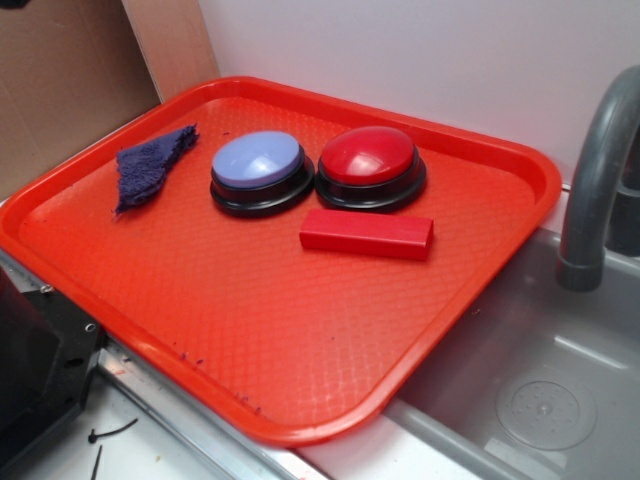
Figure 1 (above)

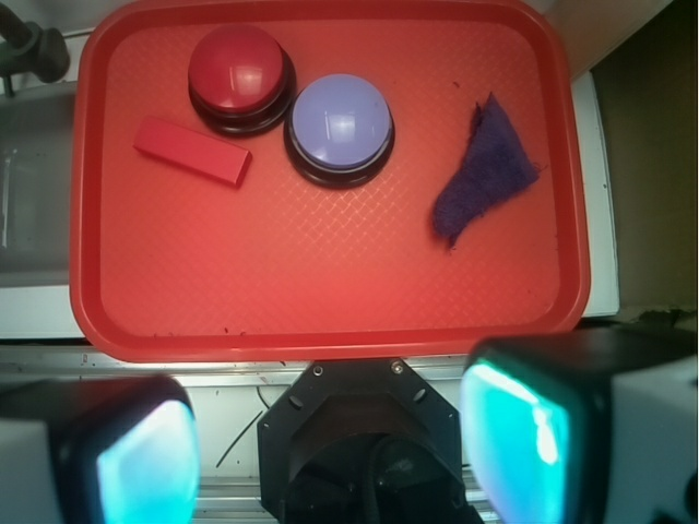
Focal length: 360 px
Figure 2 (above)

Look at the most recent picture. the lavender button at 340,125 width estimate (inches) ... 3.1
